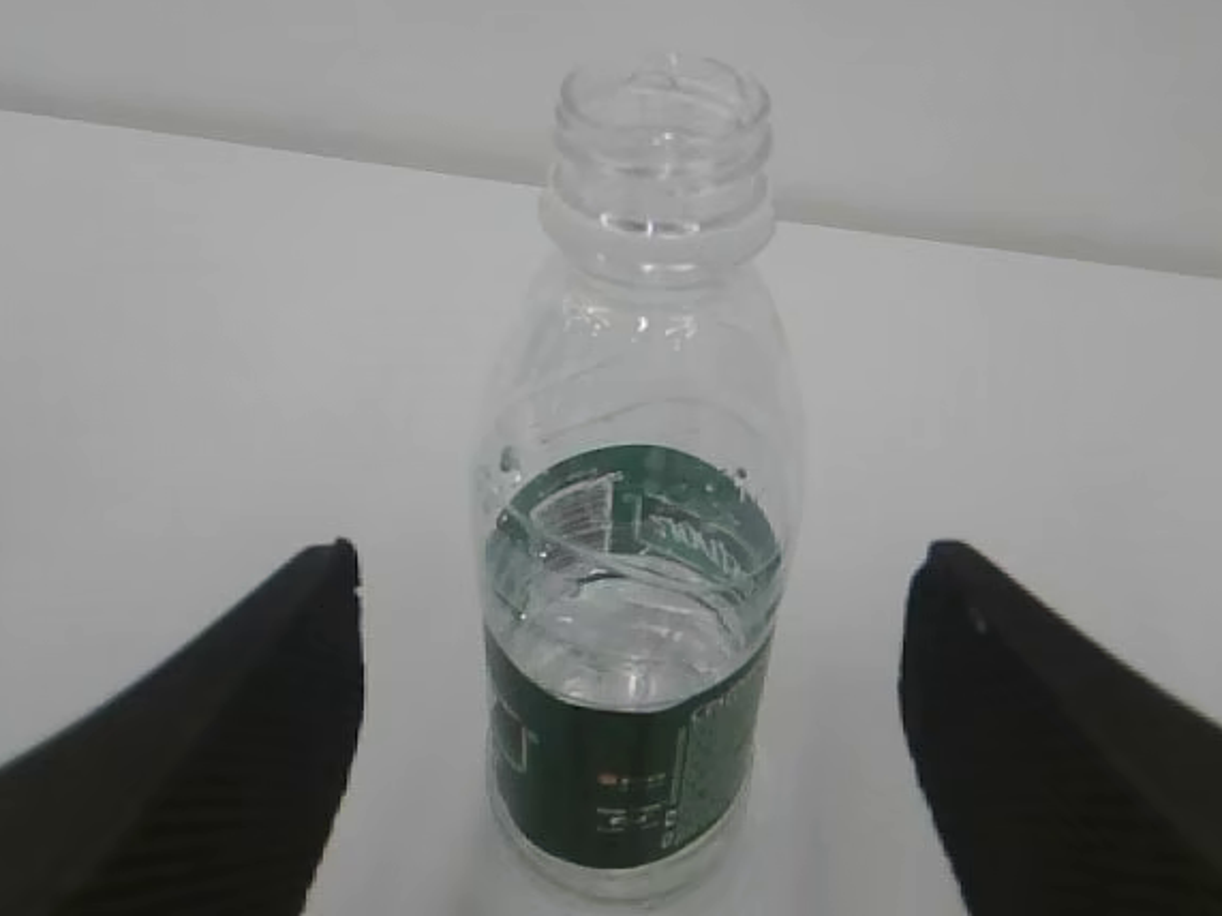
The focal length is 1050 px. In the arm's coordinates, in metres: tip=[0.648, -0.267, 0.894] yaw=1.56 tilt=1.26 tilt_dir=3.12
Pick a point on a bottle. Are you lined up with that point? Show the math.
Bottle: pixel (643, 533)
Where the gripper would land, going straight down: below the image
Offset right in the image ≈ 0.006 m
Offset up in the image ≈ 0.038 m
Image right, in the arm's axes = (cos(yaw), sin(yaw)) = (cos(1.56), sin(1.56)) = (0.011, 1.000)
Image up, in the arm's axes = (-sin(yaw), cos(yaw)) = (-1.000, 0.011)
Move = offset right * image right + offset up * image up = 0.006 * (0.011, 1.000) + 0.038 * (-1.000, 0.011) = (-0.038, 0.006) m
Target = tip + move = (0.648, -0.267) + (-0.038, 0.006) = (0.610, -0.261) m
Distance to move = sqrt((-0.038)^2 + 0.006^2) = 0.038 m
Lined up (within 0.02 m)? 0.038 >= 0.02, so no
